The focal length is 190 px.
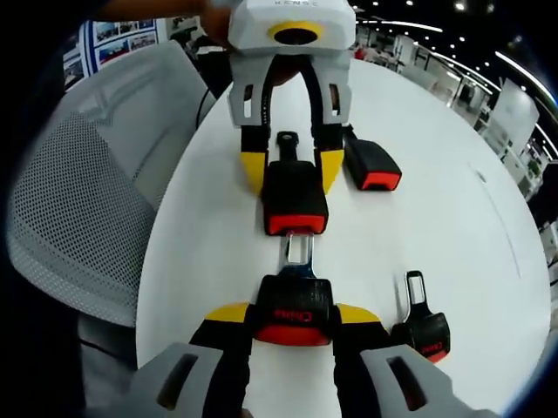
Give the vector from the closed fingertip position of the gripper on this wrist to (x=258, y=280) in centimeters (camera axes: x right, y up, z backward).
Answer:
(-2.5, 1.0, -1.4)

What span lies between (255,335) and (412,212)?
8.09 inches

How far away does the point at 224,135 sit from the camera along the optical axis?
250mm

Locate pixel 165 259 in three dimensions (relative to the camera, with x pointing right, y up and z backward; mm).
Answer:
(-111, -42, -143)

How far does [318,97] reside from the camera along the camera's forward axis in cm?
13.0

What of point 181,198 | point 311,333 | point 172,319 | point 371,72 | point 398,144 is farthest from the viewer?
point 371,72

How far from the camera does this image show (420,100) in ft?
1.69

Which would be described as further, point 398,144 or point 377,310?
point 398,144

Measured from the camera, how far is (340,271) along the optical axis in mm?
145

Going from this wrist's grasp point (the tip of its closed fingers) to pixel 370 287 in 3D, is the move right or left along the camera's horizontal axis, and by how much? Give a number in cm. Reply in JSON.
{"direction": "right", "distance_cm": 6.9}

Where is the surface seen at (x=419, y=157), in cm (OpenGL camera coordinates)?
(23.7, 10.2, -24.9)

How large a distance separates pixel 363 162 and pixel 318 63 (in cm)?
11.1

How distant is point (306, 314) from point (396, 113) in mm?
486

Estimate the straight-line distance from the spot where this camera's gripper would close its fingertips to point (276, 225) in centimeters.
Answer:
6.0

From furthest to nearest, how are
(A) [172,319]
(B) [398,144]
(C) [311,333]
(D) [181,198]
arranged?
(B) [398,144], (D) [181,198], (A) [172,319], (C) [311,333]

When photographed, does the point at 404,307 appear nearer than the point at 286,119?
Yes

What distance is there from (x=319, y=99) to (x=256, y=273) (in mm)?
153

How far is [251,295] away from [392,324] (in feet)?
0.40

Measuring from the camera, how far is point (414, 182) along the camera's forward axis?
0.21 m

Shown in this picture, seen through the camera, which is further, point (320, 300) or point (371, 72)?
point (371, 72)

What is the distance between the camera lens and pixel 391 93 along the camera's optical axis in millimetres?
470

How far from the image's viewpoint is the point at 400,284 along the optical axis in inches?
5.38

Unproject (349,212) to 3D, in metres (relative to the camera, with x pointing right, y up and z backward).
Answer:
(0.065, 0.002, -0.178)

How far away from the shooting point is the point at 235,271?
14.3 cm

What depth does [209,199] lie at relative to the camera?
7.17 inches

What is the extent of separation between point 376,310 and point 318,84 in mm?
191

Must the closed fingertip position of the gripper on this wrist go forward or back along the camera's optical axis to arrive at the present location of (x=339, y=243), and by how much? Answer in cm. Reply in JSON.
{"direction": "forward", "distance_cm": 3.4}
